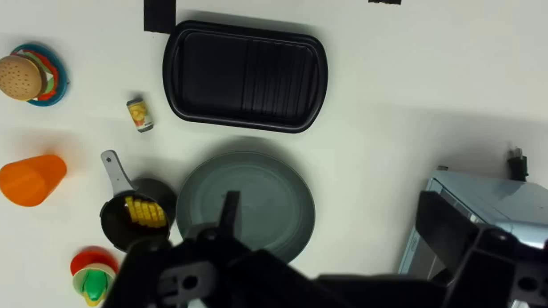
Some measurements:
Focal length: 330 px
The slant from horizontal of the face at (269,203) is 3 degrees.
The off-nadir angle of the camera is 19 degrees.
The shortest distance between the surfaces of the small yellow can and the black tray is 4.4 cm.
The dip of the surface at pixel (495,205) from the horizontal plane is 90 degrees.
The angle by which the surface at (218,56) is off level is 2 degrees.
